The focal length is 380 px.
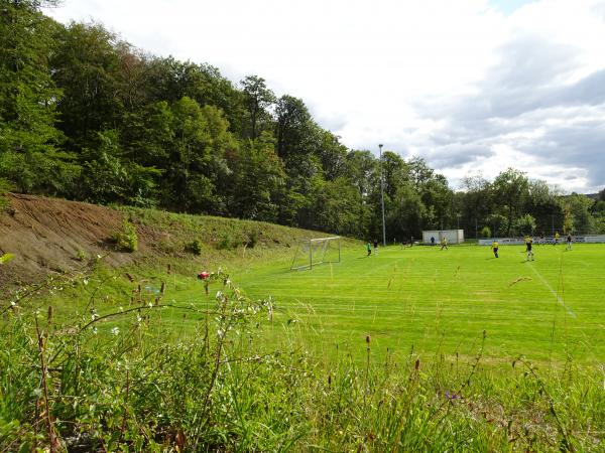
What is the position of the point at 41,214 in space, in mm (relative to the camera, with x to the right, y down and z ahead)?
(-11765, -523, 17047)

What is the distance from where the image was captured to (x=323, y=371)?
3.91m

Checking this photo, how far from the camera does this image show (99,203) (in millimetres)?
24531

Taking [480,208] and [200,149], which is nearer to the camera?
[200,149]

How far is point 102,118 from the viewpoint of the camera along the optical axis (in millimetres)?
35781

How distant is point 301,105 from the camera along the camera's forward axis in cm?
6359

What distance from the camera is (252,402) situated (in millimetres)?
2787

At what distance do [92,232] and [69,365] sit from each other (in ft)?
59.3

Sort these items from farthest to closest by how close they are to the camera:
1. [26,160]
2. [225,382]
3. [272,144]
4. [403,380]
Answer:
1. [272,144]
2. [26,160]
3. [403,380]
4. [225,382]

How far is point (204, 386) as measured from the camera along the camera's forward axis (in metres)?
2.63

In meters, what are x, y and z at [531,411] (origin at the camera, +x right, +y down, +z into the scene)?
(2.23, 1.80, 3.67)

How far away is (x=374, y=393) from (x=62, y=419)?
220 cm

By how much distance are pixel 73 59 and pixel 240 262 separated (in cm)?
2477

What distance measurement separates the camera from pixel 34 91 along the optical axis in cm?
1991

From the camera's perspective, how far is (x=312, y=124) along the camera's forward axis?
63.2m

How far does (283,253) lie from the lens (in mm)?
33625

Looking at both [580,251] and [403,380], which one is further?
[580,251]

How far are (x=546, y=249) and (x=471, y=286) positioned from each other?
29.6 metres

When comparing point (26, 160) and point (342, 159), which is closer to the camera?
point (26, 160)

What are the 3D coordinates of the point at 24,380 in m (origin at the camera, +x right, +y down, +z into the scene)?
(-1.87, 1.04, 2.55)

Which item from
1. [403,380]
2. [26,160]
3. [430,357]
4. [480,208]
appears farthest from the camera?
[480,208]

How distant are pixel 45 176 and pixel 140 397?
792 inches

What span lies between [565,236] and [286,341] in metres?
65.8
